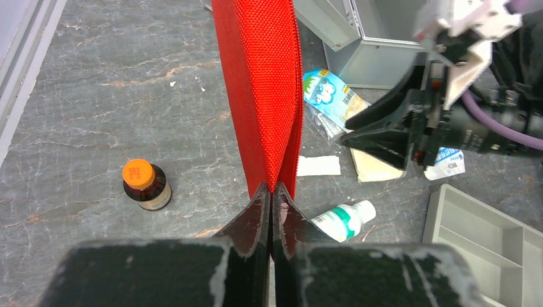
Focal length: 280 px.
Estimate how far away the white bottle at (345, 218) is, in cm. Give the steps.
Real size ~ 4.4 cm
Endpoints: (338, 205), (354, 235)
Size in pixels = sqrt((354 - 338)**2 + (235 - 205)**2) = 34 px
Depth = focal length * real size / size in pixels = 280 * 4.4 / 34 = 36.2 cm
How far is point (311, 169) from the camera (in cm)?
42.7
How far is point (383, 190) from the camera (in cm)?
44.2
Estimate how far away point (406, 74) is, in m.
0.265
